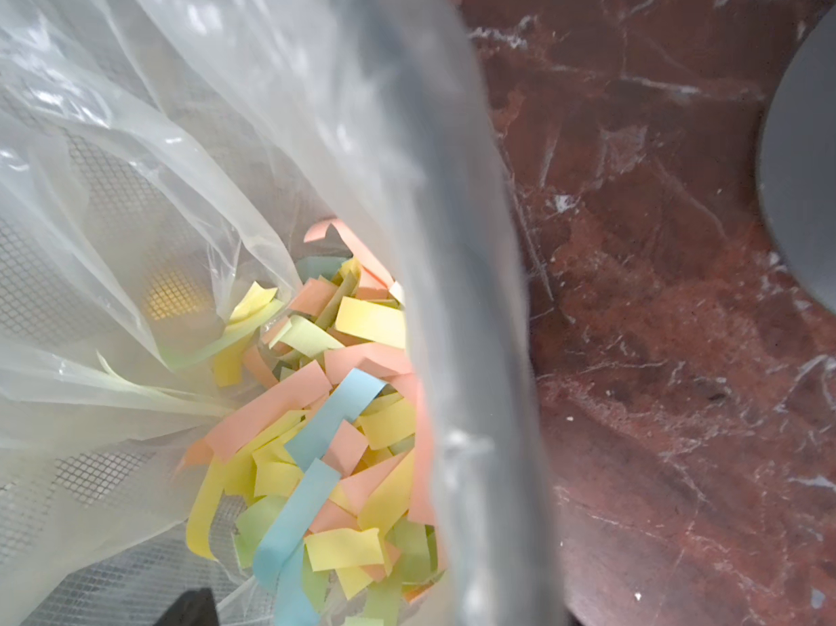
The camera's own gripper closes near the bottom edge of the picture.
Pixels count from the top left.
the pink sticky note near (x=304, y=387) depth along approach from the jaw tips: 16 cm
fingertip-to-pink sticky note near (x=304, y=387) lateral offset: 4 cm to the left
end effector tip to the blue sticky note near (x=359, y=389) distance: 16 cm
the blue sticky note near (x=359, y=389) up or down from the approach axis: down
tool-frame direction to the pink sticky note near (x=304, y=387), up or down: down
